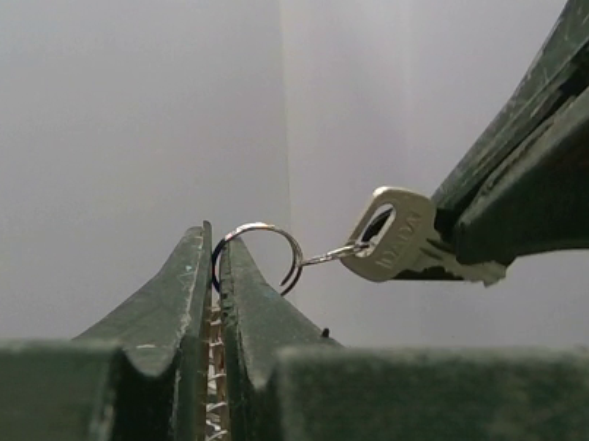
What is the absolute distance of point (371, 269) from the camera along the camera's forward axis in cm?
15.4

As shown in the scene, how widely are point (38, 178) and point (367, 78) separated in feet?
1.566

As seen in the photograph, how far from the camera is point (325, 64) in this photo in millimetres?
880

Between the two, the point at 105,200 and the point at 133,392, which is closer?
the point at 133,392

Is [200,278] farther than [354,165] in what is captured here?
No

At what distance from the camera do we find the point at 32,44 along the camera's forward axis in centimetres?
64.9

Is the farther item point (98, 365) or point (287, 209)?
point (287, 209)

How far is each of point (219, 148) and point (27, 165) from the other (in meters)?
0.310

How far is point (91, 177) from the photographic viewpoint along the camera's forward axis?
0.736 meters

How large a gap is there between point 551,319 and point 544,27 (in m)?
0.360

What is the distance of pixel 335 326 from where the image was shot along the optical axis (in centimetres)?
103.0

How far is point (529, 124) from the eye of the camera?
15.1cm

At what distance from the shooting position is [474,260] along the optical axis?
0.494ft

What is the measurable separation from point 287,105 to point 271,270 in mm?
287

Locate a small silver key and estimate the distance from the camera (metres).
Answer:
(417, 238), 0.151 metres

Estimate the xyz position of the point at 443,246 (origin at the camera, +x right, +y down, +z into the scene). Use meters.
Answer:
(0.038, 0.006, 0.154)

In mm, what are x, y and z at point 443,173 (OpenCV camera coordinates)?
(199, -65, 802)

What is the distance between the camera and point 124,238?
0.788 meters
